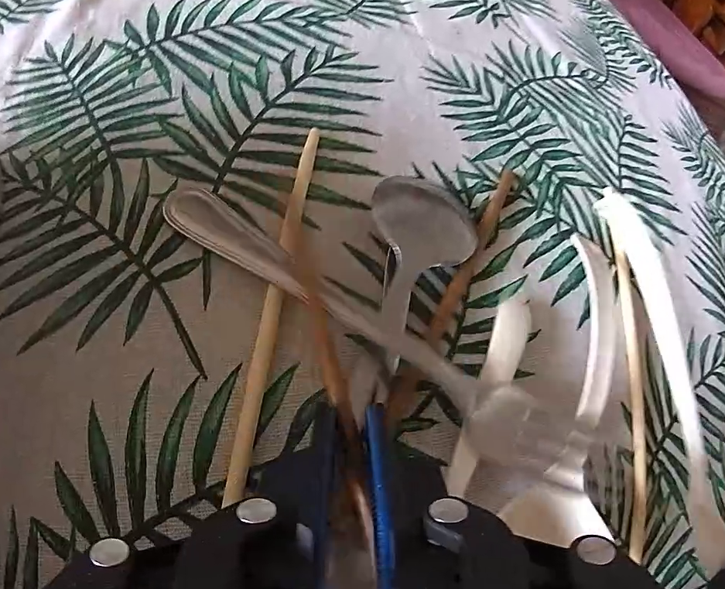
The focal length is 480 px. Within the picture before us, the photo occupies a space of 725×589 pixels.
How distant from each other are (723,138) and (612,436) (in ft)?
5.10

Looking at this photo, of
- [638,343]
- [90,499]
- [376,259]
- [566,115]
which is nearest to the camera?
[90,499]

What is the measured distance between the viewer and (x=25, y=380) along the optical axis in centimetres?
11.6

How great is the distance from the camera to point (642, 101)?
11.97 inches

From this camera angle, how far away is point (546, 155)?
0.23 m

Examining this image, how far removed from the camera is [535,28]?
298 millimetres

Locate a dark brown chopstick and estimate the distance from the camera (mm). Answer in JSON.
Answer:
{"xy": [333, 368], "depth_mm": 145}

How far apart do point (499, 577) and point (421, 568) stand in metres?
0.01

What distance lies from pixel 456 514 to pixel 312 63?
0.665 ft

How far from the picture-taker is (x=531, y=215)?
20.2cm

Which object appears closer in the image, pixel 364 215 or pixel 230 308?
pixel 230 308

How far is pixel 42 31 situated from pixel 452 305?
24.2 cm

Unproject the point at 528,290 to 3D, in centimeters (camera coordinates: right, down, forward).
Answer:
(6.7, -0.2, 18.3)

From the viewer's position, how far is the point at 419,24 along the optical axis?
0.823ft

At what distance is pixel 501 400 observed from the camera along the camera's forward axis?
15.1 centimetres

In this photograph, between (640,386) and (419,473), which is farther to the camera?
(640,386)

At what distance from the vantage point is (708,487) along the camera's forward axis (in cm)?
16.8

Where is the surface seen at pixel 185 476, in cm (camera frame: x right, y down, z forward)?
(-5.0, 5.1, 12.0)
